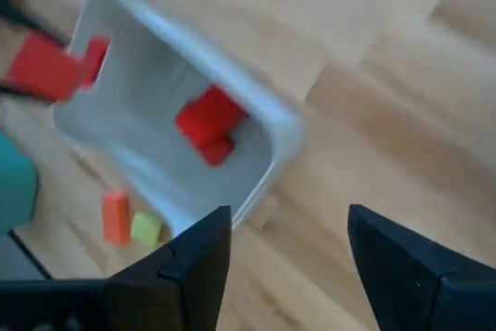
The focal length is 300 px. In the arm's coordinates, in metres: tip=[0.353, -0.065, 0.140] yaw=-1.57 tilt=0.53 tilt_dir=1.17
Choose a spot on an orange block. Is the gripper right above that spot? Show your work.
Orange block: pixel (115, 199)
Where the gripper would land: (365, 164)
Offset right in the picture ≈ -0.278 m
Offset up in the picture ≈ -0.059 m
Picture right, in the arm's axes = (cos(yaw), sin(yaw)) = (cos(-1.57), sin(-1.57)) = (0.001, -1.000)
Picture up, in the arm's axes = (-sin(yaw), cos(yaw)) = (1.000, 0.001)
Move = offset right × picture right + offset up × picture up = -0.278 × (0.001, -1.000) + (-0.059) × (1.000, 0.001) = (-0.059, 0.278) m
New position = tip + move = (0.353, -0.065) + (-0.059, 0.278) = (0.294, 0.213) m
Distance to move = √((-0.059)² + 0.278²) = 0.284 m
Lined up (within 0.02 m)? 0.284 ≥ 0.02, so no
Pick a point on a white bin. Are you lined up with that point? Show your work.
White bin: pixel (162, 65)
Where the gripper would land: (365, 164)
Offset right in the picture ≈ -0.199 m
Offset up in the picture ≈ 0.088 m
Picture right, in the arm's axes = (cos(yaw), sin(yaw)) = (cos(-1.57), sin(-1.57)) = (0.001, -1.000)
Picture up, in the arm's axes = (-sin(yaw), cos(yaw)) = (1.000, 0.001)
Move = offset right × picture right + offset up × picture up = -0.199 × (0.001, -1.000) + 0.088 × (1.000, 0.001) = (0.088, 0.199) m
New position = tip + move = (0.353, -0.065) + (0.088, 0.199) = (0.441, 0.134) m
Distance to move = √(0.088² + 0.199²) = 0.218 m
Lined up (within 0.02 m)? 0.218 ≥ 0.02, so no
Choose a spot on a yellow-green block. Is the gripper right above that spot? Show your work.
Yellow-green block: pixel (147, 225)
Where the gripper would land: (365, 164)
Offset right in the picture ≈ -0.226 m
Offset up in the picture ≈ -0.083 m
Picture right, in the arm's axes = (cos(yaw), sin(yaw)) = (cos(-1.57), sin(-1.57)) = (0.001, -1.000)
Picture up, in the arm's axes = (-sin(yaw), cos(yaw)) = (1.000, 0.001)
Move = offset right × picture right + offset up × picture up = -0.226 × (0.001, -1.000) + (-0.083) × (1.000, 0.001) = (-0.083, 0.226) m
New position = tip + move = (0.353, -0.065) + (-0.083, 0.226) = (0.270, 0.161) m
Distance to move = √((-0.083)² + 0.226²) = 0.241 m
Lined up (within 0.02 m)? 0.241 ≥ 0.02, so no
